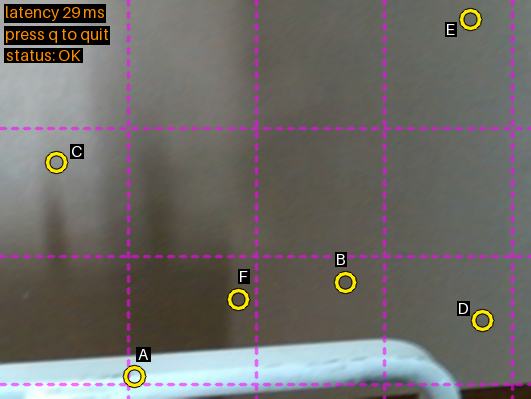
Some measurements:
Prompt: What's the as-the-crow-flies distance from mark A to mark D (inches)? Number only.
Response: 8.9

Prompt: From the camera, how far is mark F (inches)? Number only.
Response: 11.6

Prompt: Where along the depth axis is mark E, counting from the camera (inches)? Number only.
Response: 11.0

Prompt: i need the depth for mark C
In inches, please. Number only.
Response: 10.4

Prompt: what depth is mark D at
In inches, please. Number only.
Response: 12.6

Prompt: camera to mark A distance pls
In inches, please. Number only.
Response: 5.9

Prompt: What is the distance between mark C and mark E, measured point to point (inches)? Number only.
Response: 7.8

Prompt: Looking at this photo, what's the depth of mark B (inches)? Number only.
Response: 11.9

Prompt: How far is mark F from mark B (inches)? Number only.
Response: 2.2

